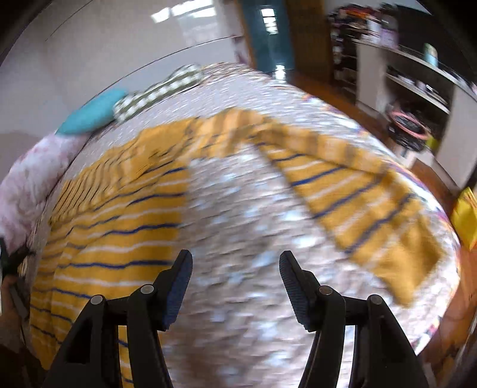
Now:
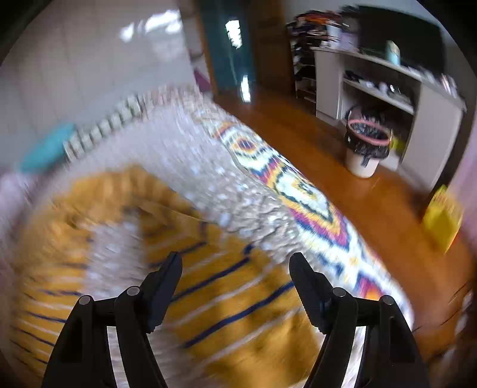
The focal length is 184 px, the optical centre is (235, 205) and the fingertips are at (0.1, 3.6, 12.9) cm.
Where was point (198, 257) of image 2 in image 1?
[339, 177]
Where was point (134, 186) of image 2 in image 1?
[246, 123]
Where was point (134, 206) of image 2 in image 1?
[249, 140]
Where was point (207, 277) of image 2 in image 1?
[352, 191]
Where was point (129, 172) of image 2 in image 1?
[237, 111]
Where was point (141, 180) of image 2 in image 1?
[254, 118]
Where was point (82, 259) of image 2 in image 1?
[182, 190]
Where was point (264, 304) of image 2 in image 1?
[397, 212]
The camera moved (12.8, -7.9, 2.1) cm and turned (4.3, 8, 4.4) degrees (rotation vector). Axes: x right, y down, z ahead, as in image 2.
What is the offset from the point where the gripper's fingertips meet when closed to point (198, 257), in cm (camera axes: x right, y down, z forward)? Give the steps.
Same point in image 1: (339, 177)
Lens distortion: too large to triangulate
Depth ≈ 18.2 cm
Right of the camera ≈ -3.8 cm
Down from the camera ≈ 5.4 cm
From the fingertips = (right, down, depth) - fingertips = (-3.8, 5.4, 18.2) - (0.1, 3.6, 12.9) = (-3.9, 1.8, 5.3) cm
If I closed now, would that point be between the fingertips? no
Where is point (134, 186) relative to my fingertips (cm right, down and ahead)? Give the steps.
Same point in image 1: (246, 123)
Lens distortion: too large to triangulate
Depth ≈ 25.2 cm
Right of the camera ≈ -15.5 cm
Down from the camera ≈ -3.0 cm
From the fingertips = (right, down, depth) - fingertips = (-15.5, -3.0, 25.2) - (0.1, 3.6, 12.9) = (-15.6, -6.6, 12.3) cm
If I closed now, would that point be between the fingertips? no
